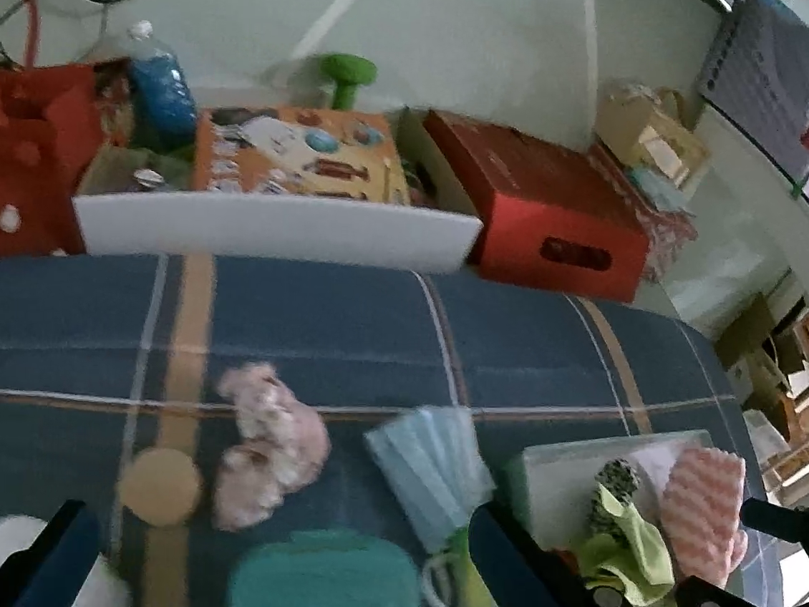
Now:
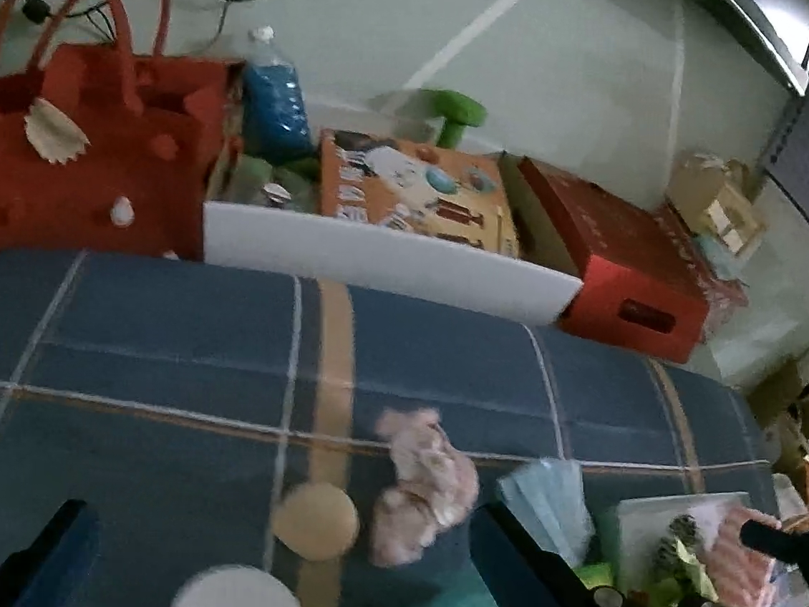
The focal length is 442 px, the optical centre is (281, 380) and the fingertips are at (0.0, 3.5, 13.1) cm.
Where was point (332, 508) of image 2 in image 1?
[173, 473]
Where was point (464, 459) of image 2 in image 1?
[307, 413]
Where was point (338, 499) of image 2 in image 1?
[181, 464]
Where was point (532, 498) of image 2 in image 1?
[406, 451]
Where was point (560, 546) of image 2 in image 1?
[445, 505]
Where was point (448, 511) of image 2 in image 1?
[290, 468]
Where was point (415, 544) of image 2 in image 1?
[255, 504]
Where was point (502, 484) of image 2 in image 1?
[370, 437]
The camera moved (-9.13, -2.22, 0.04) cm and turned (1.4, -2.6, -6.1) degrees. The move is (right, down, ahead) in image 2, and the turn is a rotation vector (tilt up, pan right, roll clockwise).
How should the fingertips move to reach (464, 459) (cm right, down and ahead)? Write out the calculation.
Same point in image 1: (307, 413)
Lens distortion: too large to triangulate
Depth by eye ~ 26.1 cm
Right of the camera ~ 11.6 cm
Down from the camera ~ 5.1 cm
From the fingertips = (right, down, depth) - fingertips = (11.6, 5.1, 26.1) - (0.0, 3.5, 13.1) = (11.6, 1.6, 13.0) cm
Would closing now pinch that exact spot? no
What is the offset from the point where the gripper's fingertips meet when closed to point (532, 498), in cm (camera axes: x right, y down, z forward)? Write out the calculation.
Same point in image 1: (406, 451)
Lens distortion: too large to triangulate
Depth by eye ~ 27.1 cm
Right of the camera ~ 17.9 cm
Down from the camera ~ 8.5 cm
From the fingertips = (right, down, depth) - fingertips = (17.9, 8.5, 27.1) - (0.0, 3.5, 13.1) = (17.9, 5.0, 14.0) cm
Would closing now pinch that exact spot? no
